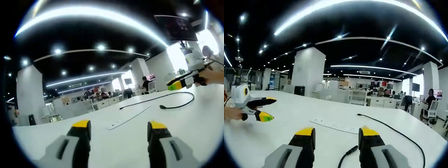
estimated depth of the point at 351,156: 139 mm
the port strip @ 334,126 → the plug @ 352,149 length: 178 mm
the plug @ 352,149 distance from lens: 156 mm
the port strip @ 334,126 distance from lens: 325 mm
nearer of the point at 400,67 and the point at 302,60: the point at 302,60
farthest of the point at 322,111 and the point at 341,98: the point at 341,98
